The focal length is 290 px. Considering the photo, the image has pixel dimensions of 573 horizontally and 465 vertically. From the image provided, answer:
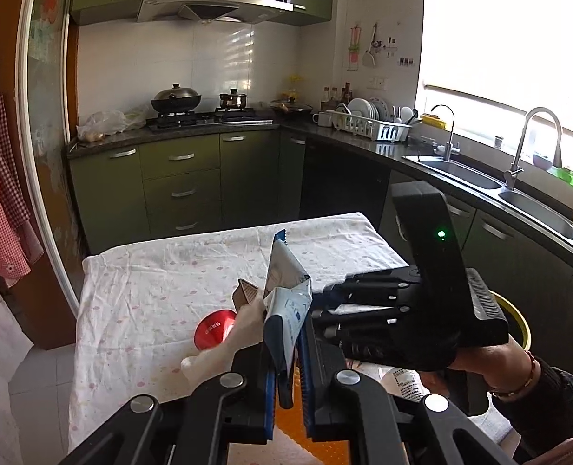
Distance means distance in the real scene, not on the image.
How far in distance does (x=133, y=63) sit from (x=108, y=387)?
195.4 centimetres

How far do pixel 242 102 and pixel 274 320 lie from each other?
190.7 cm

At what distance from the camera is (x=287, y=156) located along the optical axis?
5.548 ft

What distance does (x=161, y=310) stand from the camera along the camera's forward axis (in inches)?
15.25

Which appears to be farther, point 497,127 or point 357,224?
point 497,127

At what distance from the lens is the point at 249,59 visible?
73.40 inches

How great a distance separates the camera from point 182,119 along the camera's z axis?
159.4 cm

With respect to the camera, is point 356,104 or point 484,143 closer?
point 484,143

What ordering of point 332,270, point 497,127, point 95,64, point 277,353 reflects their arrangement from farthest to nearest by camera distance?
point 95,64 → point 497,127 → point 332,270 → point 277,353

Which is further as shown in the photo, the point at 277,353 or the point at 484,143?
the point at 484,143

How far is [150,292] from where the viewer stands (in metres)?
0.419

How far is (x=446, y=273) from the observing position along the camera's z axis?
0.139 meters

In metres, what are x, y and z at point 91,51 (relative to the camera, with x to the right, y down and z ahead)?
(-1.250, -1.221, 1.255)

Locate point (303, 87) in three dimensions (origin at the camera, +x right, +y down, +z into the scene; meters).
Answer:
(0.137, -1.150, 2.057)

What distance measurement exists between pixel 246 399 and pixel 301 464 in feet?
0.769

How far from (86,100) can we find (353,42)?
1838 mm

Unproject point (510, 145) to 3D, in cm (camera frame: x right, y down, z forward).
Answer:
(112.5, -46.7, 106.4)

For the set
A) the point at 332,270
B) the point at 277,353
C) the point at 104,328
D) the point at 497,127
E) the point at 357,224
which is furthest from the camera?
the point at 497,127

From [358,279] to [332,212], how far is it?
1248mm

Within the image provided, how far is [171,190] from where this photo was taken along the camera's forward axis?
1.520 m

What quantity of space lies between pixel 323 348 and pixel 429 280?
0.087 meters

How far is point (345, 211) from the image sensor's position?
1.381 m

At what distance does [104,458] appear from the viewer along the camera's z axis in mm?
40
